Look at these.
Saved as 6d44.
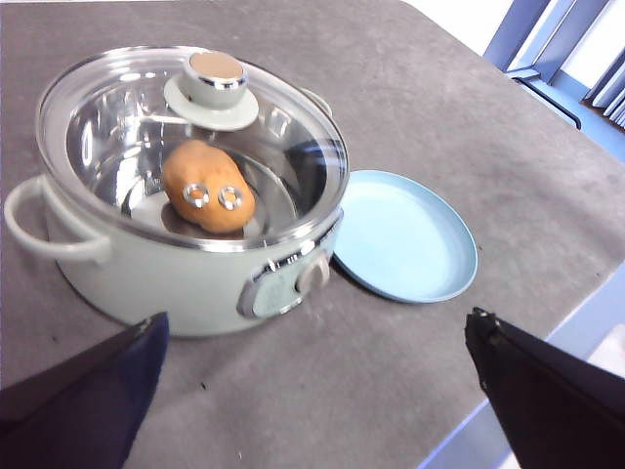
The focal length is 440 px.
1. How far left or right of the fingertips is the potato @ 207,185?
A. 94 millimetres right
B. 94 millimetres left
B
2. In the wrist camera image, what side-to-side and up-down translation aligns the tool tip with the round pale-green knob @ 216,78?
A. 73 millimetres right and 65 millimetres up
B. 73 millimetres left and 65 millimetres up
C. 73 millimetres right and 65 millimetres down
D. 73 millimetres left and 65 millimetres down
B
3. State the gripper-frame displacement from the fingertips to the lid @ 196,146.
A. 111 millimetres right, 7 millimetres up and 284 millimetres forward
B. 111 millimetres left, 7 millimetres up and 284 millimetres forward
B
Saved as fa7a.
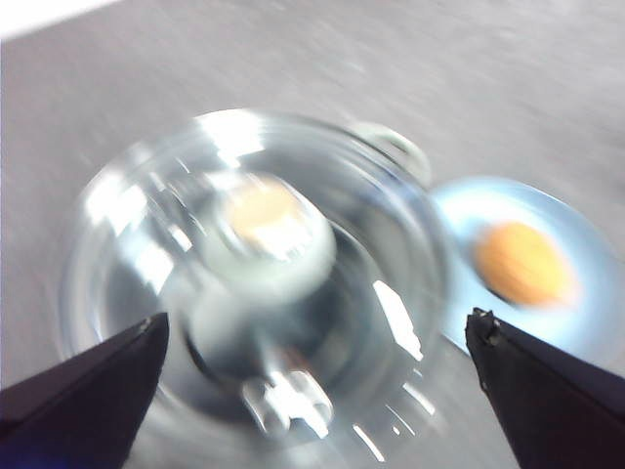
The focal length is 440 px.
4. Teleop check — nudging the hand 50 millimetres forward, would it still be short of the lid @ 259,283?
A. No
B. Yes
B
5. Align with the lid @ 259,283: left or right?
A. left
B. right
A
